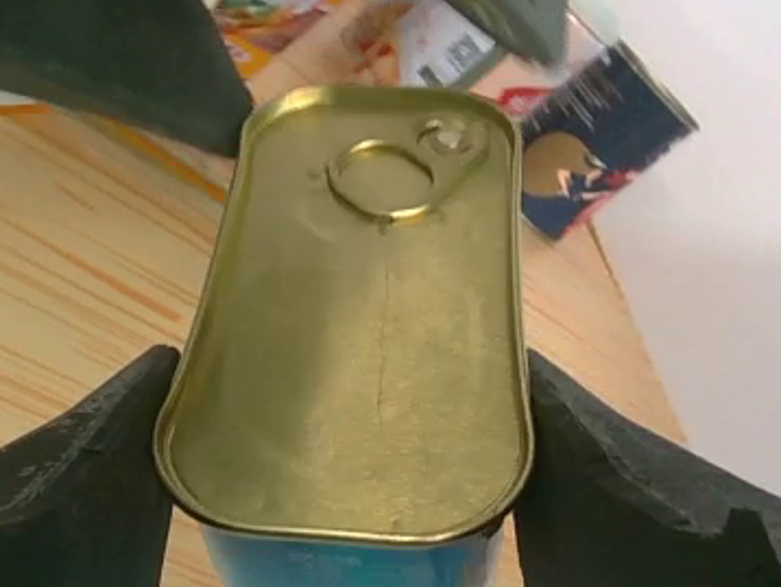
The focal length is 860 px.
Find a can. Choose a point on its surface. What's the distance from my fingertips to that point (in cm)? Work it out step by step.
Where the fingertips would meet: at (343, 366), depth: about 14.9 cm
Can: at (343, 444), depth: about 11.6 cm
Ahead = object depth - fingertip depth = 11.6 - 14.9 = -3.3 cm
Right of the fingertips: about 0.0 cm
Down from the fingertips: about 0.7 cm
Total distance = sqrt(ahead^2 + right^2 + down^2) = sqrt((-3.3)^2 + 0.0^2 + 0.7^2) = 3.4 cm
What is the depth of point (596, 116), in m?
0.49
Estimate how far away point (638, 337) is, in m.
0.53
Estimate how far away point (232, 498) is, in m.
0.11
